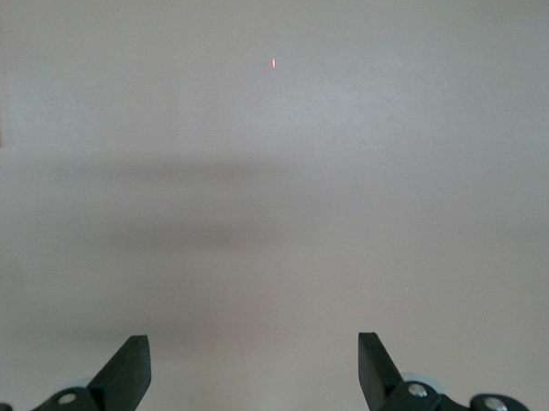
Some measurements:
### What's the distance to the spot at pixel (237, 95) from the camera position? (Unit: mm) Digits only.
529

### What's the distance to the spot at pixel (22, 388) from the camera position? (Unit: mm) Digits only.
617

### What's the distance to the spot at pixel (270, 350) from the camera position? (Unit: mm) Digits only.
605

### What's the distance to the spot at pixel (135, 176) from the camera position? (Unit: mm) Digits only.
550

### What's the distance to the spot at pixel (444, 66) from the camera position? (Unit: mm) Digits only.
521

